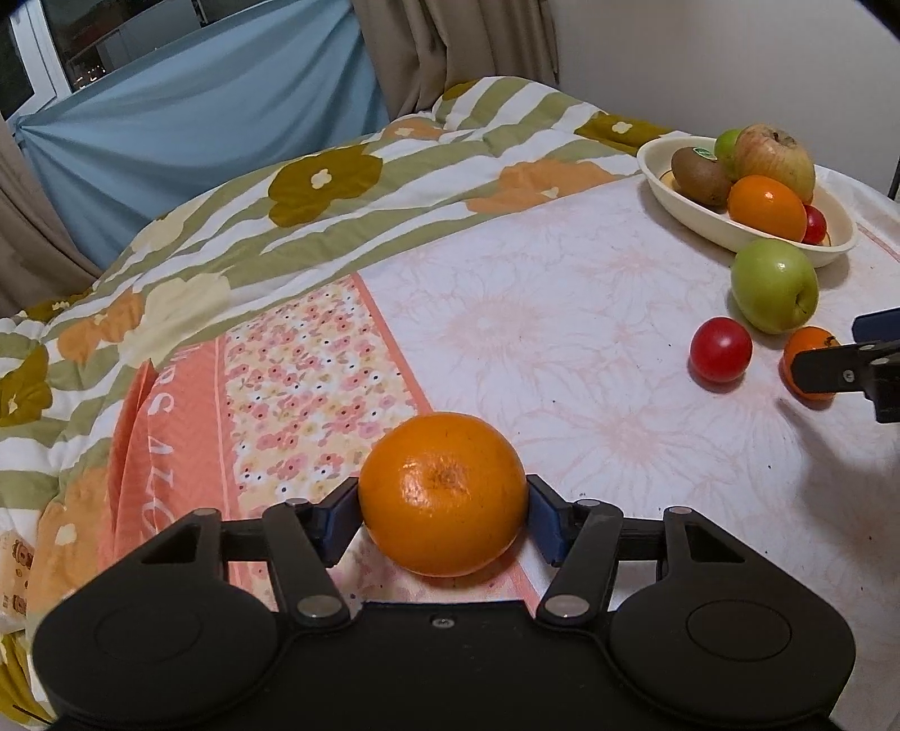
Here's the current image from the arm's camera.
Does the width of the large orange at (442,486) exceed 10 centimeters? Return a boolean.
False
Checking: how far is the bowl at (654,158) from the cherry tomato at (720,346)?
22.2 centimeters.
Who is nearer to the camera, the bowl or the green apple at (773,278)?
The green apple.
Who is nearer to the camera, the cherry tomato at (720,346) or the large orange at (442,486)?
The large orange.
